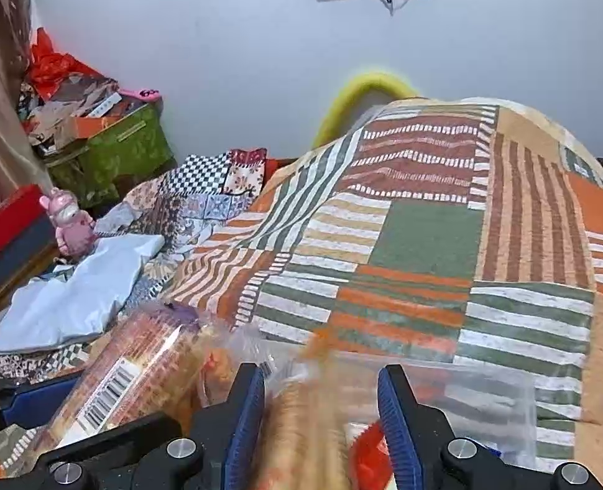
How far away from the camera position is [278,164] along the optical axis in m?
0.981

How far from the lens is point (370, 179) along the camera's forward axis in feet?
1.569

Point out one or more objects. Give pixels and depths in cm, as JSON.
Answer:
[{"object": "pink toy", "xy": [71, 226], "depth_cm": 95.1}, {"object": "box", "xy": [490, 387], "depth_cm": 19.7}, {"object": "orange snack packet", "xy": [291, 474], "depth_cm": 8.8}]

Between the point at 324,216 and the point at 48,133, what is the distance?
1.611m

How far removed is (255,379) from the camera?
0.107 meters

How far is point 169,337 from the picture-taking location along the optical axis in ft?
0.441

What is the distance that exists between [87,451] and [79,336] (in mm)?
613

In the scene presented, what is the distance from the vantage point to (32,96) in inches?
60.20

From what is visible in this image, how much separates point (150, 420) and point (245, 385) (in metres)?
0.040

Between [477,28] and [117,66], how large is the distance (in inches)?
63.87

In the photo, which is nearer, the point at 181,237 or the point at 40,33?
the point at 181,237

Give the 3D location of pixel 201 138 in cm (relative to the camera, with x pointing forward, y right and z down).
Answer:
(176.0, -48.1, -51.7)

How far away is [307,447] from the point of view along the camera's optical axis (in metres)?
0.092

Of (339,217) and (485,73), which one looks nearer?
(339,217)

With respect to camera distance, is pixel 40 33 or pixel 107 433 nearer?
pixel 107 433

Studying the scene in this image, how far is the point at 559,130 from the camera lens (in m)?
0.558

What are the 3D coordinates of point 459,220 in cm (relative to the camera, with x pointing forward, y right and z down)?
(40.3, 17.4, -3.0)

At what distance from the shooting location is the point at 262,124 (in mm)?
1625
